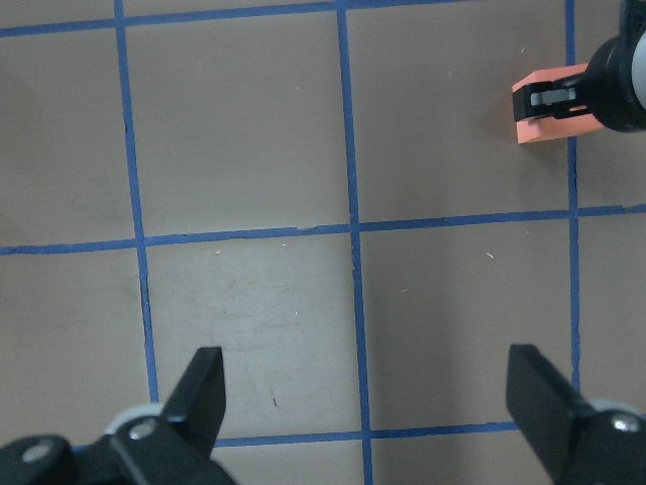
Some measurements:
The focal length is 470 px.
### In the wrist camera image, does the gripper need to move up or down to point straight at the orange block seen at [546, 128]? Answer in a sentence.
Move up in the image.

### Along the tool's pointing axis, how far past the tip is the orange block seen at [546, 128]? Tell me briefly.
Around 12.8 inches forward.

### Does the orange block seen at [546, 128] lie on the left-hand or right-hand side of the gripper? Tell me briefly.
Right, that's it.

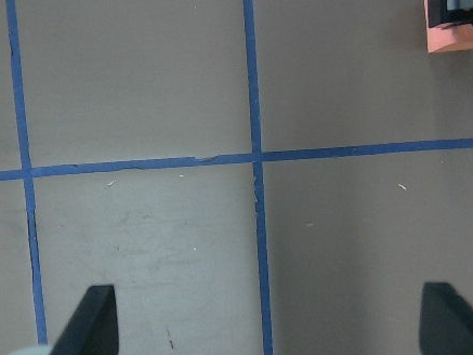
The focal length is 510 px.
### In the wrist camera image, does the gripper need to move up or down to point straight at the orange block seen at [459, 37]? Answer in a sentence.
Move up in the image.

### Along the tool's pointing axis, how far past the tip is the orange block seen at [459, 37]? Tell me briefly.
Around 11.9 inches forward.

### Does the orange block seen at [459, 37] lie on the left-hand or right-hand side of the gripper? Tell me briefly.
Right, that's it.

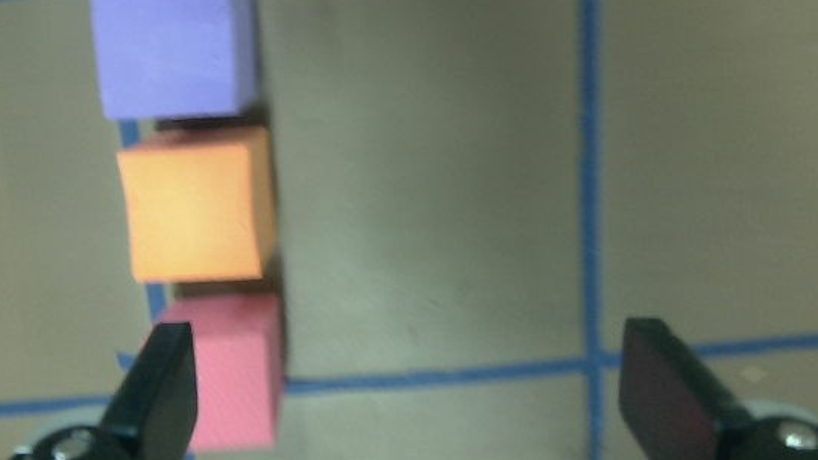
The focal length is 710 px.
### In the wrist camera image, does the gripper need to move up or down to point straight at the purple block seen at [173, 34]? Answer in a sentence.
Move up in the image.

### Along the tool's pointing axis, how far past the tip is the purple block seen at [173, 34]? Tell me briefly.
Around 6.3 inches forward.

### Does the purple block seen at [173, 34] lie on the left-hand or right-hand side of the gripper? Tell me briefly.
Left, that's it.

